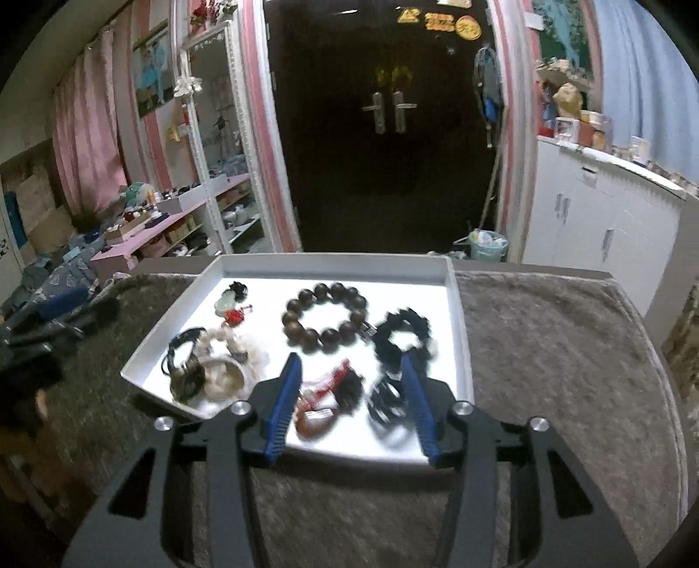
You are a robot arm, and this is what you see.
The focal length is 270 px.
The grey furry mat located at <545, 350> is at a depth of 0.22 meters.
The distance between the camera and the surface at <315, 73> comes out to 1.27 meters.
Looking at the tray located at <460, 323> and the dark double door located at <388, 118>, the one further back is the dark double door.
